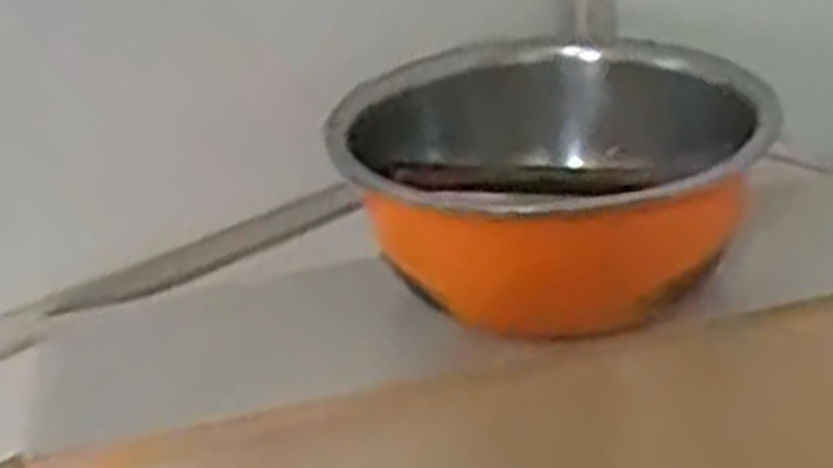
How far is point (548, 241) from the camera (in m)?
0.545
